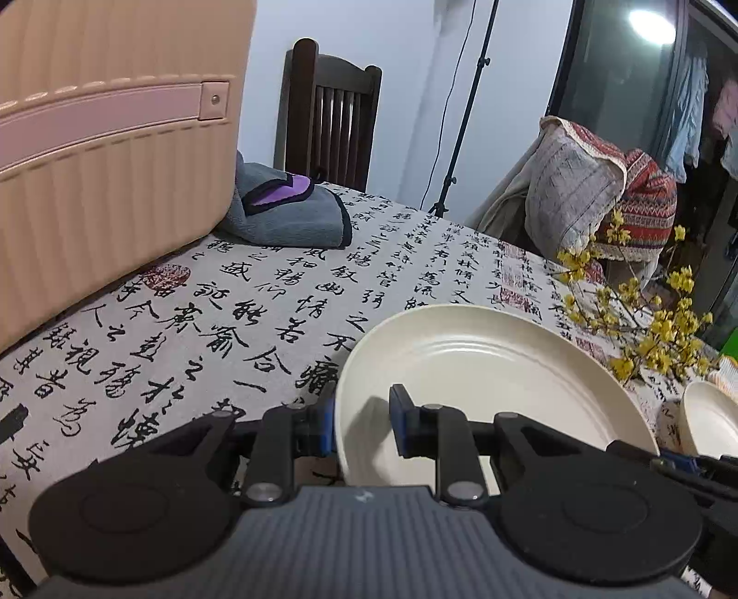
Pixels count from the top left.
Q: When you look at this picture and think about how far things are from the camera, which would you say is nearer, the large cream plate near x=488, y=368 or the peach ribbed suitcase near x=110, y=152?
A: Should be the peach ribbed suitcase.
Q: When you look at this picture and think about how far things are from the camera, which would you say is nearer, point x=569, y=416 or point x=293, y=253?
A: Should be point x=569, y=416.
Q: When you look at this picture and think about how far things are from the camera, which would you say is nearer, point x=309, y=162 or the calligraphy tablecloth near x=221, y=314?
A: Should be the calligraphy tablecloth near x=221, y=314.
Q: When you look at this picture and think about how far things are from the camera, which would you say is nearer, point x=272, y=26 or point x=563, y=200?
A: Should be point x=272, y=26.
Q: When you look at this picture and think about how far things are from the camera, which would you say is nearer, point x=301, y=380 or point x=514, y=472?
A: Should be point x=514, y=472.
